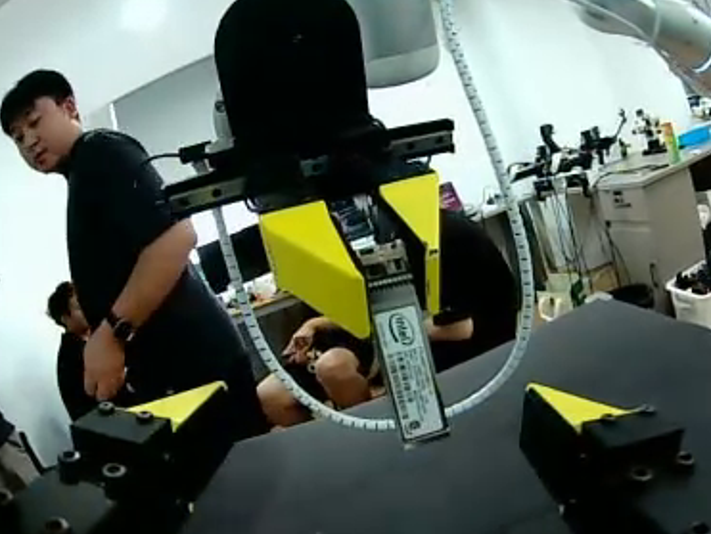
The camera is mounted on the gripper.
the depth at the optical module located at (409, 368)?
[A] 0.07m
[B] 0.10m
[B] 0.10m
i need the depth for point (213, 2)
[A] 2.17m
[B] 1.03m
[C] 0.48m
[D] 4.60m
[A] 2.17m
closer to camera: point (549, 362) or point (550, 215)?
[A] point (550, 215)
[B] point (549, 362)
[B] point (549, 362)
Point (271, 6) — depth?
[A] 0.23m
[B] 0.14m
[B] 0.14m
how far is it point (549, 222) to the optical module located at (409, 368)
[A] 2.65m
[B] 1.69m
[A] 2.65m
How far off is point (549, 222) from whoever took this picture?
[A] 1.13m
[B] 2.42m
[B] 2.42m
Estimate how far from the lens point (596, 263) is.
[A] 4.57m
[B] 2.20m
[C] 1.06m
[B] 2.20m
what is distance of point (526, 163) to the camera
[A] 2.32m
[B] 3.36m
[A] 2.32m
